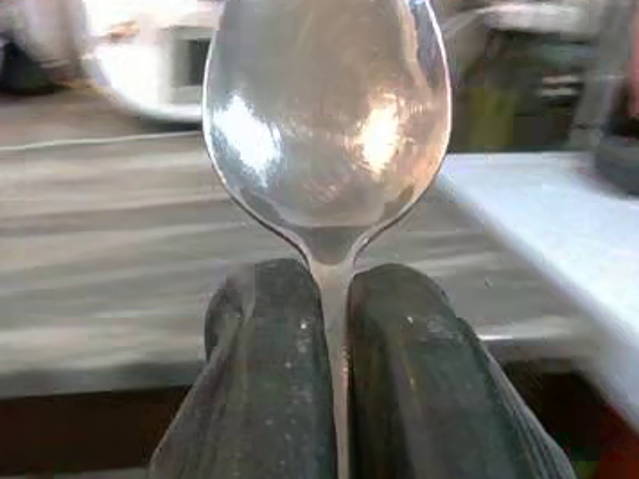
**Question:** Where in the image can you see the spoon?
**Answer:** <327, 79>

